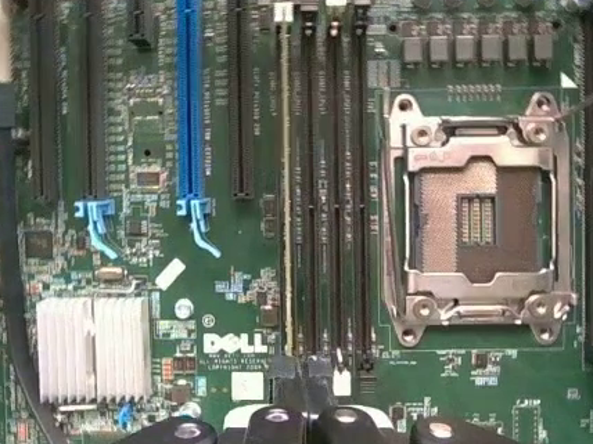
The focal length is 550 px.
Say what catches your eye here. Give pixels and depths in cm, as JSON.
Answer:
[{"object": "motherboard", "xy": [151, 107], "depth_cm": 22.4}, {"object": "ram", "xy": [284, 176], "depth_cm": 21.9}, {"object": "empty processor socket", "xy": [475, 210], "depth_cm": 22.5}]

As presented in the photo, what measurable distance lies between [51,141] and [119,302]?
72mm

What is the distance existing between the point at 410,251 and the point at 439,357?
4.6 centimetres

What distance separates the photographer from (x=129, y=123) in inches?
8.84

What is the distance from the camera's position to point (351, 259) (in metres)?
0.226

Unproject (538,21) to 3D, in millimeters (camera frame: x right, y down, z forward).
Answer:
(99, -82, 222)

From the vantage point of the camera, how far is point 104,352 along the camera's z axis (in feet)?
0.726

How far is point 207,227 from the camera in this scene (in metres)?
0.226

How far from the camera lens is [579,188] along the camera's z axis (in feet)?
0.744

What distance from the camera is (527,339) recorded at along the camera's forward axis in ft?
0.756

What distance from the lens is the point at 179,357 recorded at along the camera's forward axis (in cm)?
23.0

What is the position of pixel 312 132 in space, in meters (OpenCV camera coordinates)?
(0.006, -0.037, 0.220)

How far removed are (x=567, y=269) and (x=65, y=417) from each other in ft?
0.713

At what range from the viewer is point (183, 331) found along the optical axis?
9.04 inches

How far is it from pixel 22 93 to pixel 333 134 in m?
0.132
